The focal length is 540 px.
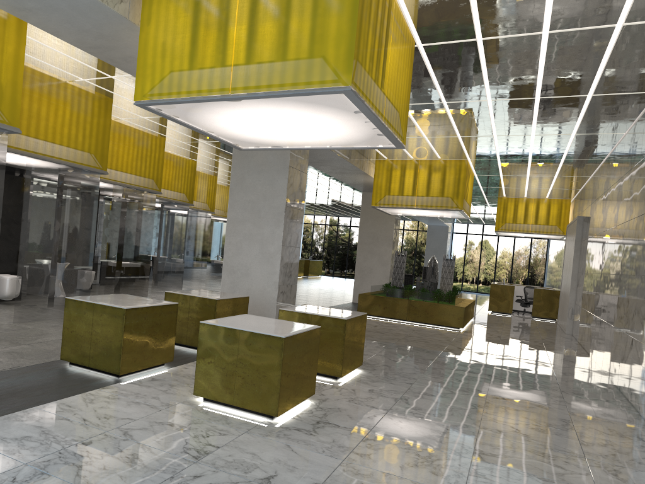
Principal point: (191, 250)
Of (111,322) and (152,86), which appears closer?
(152,86)

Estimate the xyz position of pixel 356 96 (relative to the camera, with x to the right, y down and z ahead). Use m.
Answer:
(1.92, -1.79, 6.25)

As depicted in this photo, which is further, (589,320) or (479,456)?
(589,320)

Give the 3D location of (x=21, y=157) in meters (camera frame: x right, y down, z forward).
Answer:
(-4.21, -2.29, 13.31)

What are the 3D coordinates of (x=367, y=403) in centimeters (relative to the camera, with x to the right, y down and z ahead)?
(274, 239, 842)

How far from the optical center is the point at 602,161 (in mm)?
16974

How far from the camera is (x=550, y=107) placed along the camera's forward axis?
1176 centimetres

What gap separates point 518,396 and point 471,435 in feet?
10.7

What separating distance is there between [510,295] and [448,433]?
76.0 ft

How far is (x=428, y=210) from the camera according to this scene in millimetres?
19630

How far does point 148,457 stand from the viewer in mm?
5577

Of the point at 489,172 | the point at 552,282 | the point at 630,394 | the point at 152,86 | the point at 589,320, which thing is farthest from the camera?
the point at 552,282

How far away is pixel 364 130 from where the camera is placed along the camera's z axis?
26.3 ft

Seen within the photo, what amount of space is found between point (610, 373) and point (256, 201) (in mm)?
9028

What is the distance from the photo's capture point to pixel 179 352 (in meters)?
10.9

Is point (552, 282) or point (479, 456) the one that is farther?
point (552, 282)

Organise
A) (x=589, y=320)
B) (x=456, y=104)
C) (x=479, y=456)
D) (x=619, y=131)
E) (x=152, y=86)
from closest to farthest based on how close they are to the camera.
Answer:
(x=479, y=456) → (x=152, y=86) → (x=456, y=104) → (x=619, y=131) → (x=589, y=320)

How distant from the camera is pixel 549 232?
26213 millimetres

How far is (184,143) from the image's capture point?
2024 cm

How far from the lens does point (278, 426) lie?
6.93 meters

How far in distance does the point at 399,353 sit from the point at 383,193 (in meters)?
8.44

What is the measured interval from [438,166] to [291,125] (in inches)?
513

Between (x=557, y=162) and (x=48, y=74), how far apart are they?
1608 cm
